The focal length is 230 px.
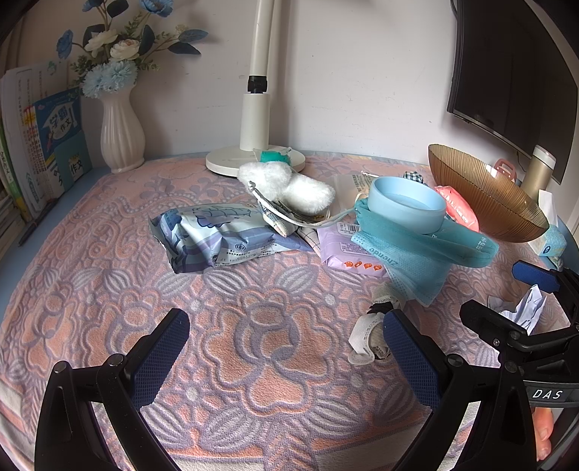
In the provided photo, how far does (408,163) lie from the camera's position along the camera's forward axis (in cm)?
47.7

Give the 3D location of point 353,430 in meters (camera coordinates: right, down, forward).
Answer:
(0.038, 0.111, 0.094)

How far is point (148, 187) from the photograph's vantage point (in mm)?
270

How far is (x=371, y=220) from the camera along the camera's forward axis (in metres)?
0.17

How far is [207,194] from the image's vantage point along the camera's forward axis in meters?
0.27

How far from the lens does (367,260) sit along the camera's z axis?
178 millimetres

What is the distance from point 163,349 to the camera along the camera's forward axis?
0.245 ft

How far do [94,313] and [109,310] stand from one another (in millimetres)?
15

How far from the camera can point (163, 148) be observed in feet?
1.35

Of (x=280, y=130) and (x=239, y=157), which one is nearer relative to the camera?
(x=239, y=157)

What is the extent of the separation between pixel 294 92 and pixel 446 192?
1.122ft

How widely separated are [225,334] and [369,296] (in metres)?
0.11

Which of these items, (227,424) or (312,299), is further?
(312,299)

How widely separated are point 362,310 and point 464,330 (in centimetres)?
10.1

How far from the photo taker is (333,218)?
0.19 meters

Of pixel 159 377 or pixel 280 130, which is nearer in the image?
pixel 159 377

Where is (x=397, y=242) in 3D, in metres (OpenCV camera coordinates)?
(0.076, 0.005, 0.151)

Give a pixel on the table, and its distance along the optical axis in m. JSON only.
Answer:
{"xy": [99, 293], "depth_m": 0.142}
